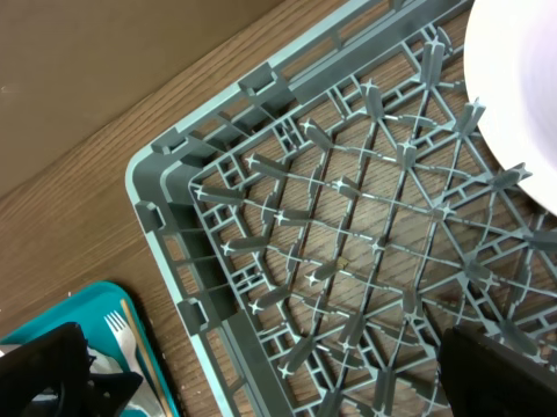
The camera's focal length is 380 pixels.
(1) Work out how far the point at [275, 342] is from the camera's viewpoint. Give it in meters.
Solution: 0.37m
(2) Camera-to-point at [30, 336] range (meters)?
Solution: 0.49m
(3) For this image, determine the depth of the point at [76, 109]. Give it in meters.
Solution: 0.42m
